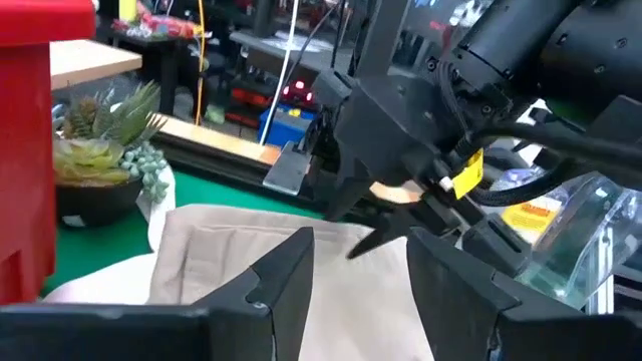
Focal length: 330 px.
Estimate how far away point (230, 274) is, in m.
0.213
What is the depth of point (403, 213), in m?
0.212
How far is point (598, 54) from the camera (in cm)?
13.2
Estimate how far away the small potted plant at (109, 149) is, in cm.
32.7
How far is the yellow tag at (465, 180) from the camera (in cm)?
19.5
